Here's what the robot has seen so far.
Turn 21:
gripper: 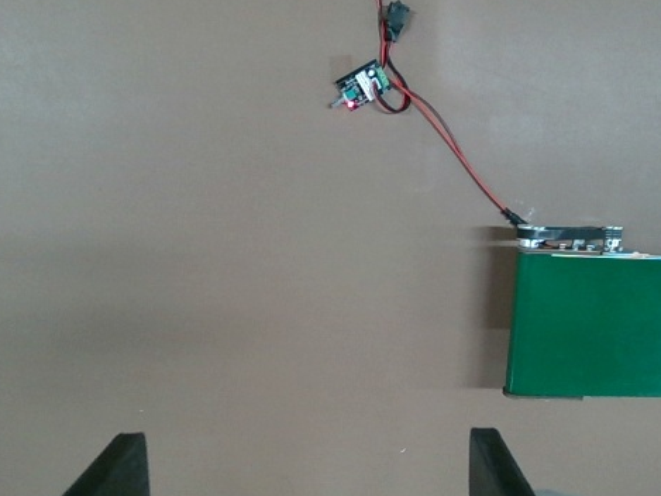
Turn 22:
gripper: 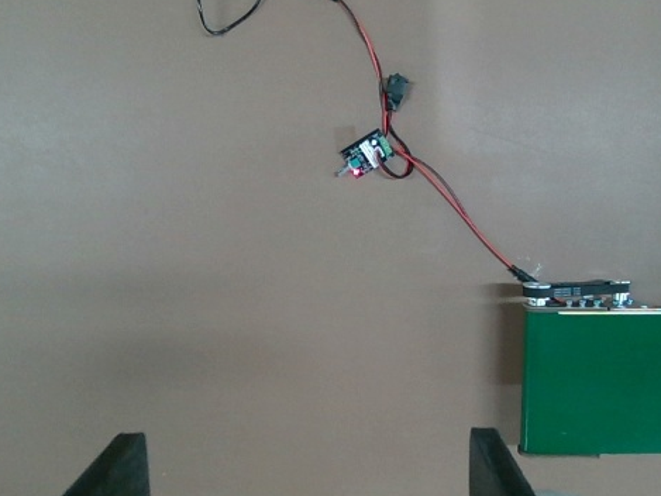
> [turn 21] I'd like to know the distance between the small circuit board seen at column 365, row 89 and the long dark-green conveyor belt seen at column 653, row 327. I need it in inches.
15 in
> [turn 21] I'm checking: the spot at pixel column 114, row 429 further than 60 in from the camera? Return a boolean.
false
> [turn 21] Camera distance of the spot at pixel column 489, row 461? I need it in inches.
5 in
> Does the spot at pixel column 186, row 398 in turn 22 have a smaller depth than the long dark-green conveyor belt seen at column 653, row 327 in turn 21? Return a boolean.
false
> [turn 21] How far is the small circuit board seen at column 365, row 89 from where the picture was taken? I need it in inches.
22 in
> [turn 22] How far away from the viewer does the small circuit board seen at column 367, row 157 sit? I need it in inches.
23 in
